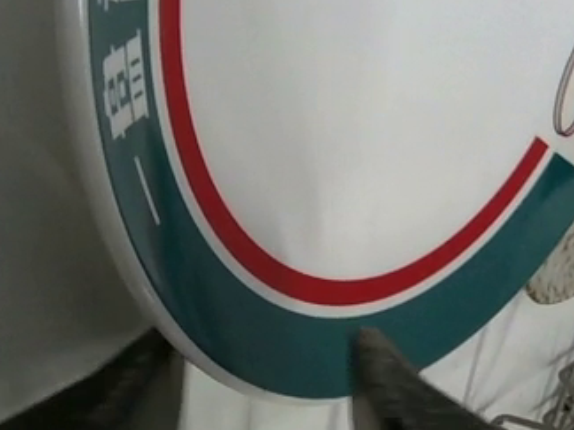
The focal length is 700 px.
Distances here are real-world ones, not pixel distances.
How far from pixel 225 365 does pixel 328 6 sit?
0.075 m

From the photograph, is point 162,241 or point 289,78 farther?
point 289,78

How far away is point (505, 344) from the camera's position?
11.44 inches

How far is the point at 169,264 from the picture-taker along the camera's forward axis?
120 mm

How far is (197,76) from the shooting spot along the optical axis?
12.2 centimetres

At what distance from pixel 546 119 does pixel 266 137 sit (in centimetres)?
11.0

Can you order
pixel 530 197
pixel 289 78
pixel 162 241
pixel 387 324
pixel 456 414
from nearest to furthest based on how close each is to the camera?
pixel 456 414 < pixel 162 241 < pixel 289 78 < pixel 387 324 < pixel 530 197

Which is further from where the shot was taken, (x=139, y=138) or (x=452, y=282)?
(x=452, y=282)

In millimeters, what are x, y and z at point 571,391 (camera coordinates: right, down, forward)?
(150, 94, 360)

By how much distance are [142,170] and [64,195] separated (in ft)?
0.075

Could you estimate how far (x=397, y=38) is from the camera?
6.31 inches

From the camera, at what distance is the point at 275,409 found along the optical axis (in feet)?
0.638

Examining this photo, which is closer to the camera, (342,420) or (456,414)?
(456,414)

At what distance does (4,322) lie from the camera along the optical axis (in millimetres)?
126

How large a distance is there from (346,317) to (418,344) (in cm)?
2.9

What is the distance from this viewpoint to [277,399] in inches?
5.97

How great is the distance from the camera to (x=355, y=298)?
0.180 metres

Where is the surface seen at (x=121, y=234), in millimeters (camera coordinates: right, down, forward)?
(-25, 3, 104)

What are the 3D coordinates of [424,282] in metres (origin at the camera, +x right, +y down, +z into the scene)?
(0.039, 0.019, 0.198)

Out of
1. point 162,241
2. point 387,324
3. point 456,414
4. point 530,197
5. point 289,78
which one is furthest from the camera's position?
point 530,197

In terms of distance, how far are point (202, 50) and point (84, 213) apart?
1.44 inches

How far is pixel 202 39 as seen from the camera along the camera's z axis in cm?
12.1
